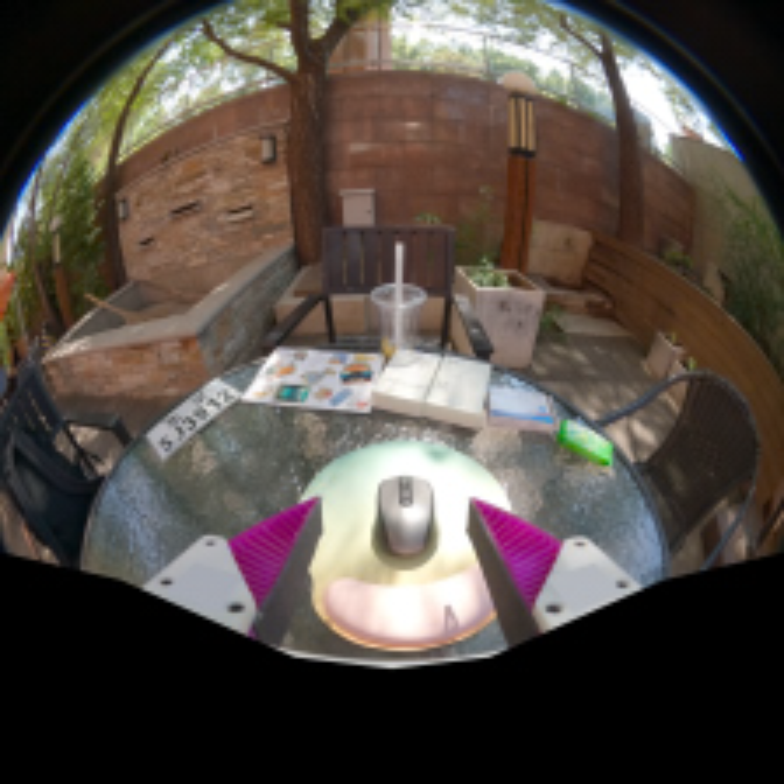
Input: Could you tell me whether the small dark mouse would fit into a gap 3 inches wide? Answer yes or no.
Output: yes
Input: Say the depth of the small dark mouse. Tell me briefly.
Output: Maybe 10.7 inches.
